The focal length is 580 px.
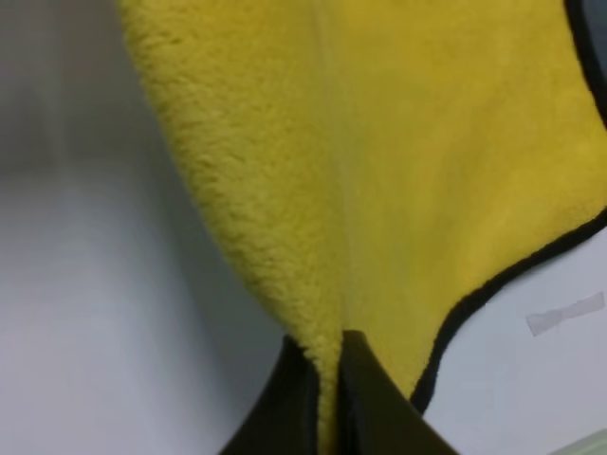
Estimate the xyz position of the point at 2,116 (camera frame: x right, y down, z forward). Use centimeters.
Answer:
(-12.1, -4.5, 23.3)

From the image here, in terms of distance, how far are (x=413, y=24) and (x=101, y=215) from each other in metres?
0.152

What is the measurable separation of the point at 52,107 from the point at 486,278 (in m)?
0.198

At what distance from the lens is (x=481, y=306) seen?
0.265 m

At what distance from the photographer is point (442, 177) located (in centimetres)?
25.0

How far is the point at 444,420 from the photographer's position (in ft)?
0.896

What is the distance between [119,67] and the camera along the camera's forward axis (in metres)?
0.238

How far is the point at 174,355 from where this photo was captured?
252 mm

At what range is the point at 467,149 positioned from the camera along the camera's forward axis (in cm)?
25.5

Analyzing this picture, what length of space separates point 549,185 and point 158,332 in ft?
0.615

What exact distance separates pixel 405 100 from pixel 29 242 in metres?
0.165

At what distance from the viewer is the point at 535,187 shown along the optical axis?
10.47 inches

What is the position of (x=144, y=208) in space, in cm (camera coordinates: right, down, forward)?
(-6.8, -0.9, 24.5)

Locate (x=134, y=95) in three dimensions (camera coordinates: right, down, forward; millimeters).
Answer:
(-71, -55, 240)

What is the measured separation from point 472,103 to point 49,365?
0.213 meters

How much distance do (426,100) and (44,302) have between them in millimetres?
181

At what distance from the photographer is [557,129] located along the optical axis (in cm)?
26.8

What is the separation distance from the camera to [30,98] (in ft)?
0.767
